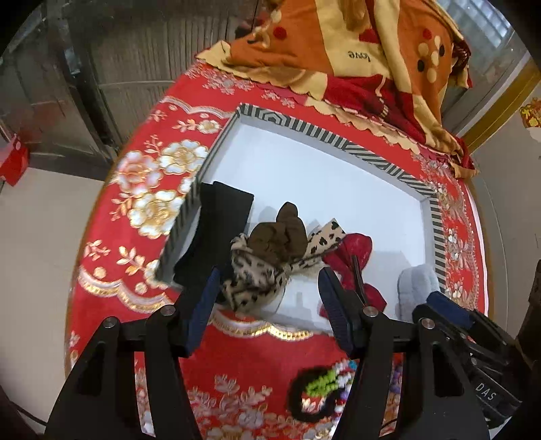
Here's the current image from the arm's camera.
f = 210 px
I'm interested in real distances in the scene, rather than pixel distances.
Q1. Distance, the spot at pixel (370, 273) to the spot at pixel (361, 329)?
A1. Roughly 17.3 cm.

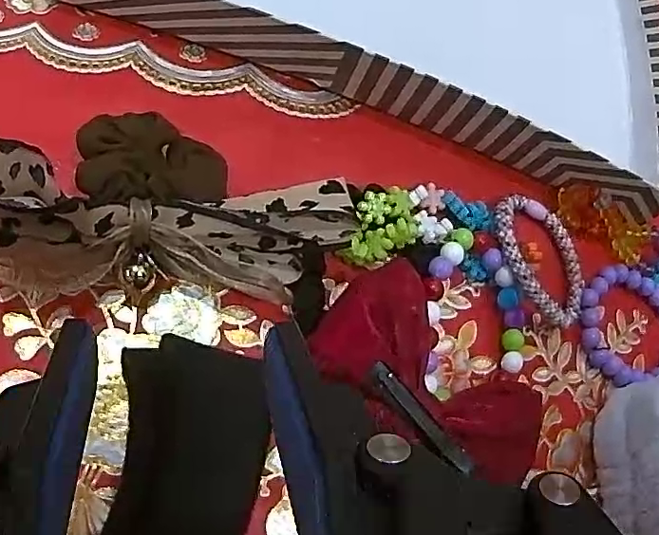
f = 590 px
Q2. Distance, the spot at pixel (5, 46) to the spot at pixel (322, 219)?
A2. Roughly 16.8 cm.

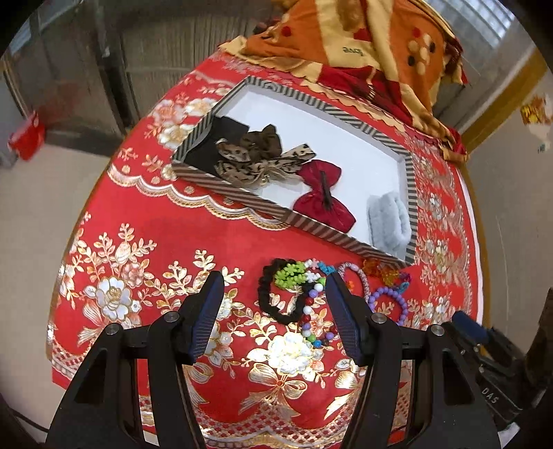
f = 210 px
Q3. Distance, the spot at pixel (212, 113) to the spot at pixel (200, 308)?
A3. Roughly 26.7 cm.

